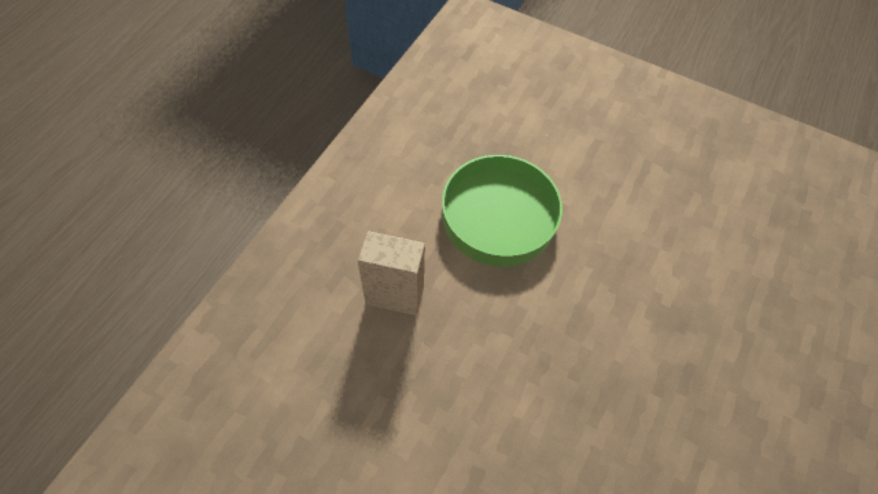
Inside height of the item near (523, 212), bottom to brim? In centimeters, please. Roughly 2.0cm
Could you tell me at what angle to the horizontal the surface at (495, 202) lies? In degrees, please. Roughly 0 deg
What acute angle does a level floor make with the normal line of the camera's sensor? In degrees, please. Roughly 61 deg
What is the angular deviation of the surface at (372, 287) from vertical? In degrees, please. Roughly 0 deg
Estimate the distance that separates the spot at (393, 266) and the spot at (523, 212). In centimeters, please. Roughly 17.9cm
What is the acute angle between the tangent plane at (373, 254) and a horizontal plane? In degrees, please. Roughly 0 deg
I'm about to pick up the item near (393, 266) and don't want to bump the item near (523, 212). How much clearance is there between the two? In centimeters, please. Roughly 5.1cm
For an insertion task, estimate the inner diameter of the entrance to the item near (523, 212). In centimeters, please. Roughly 11.0cm
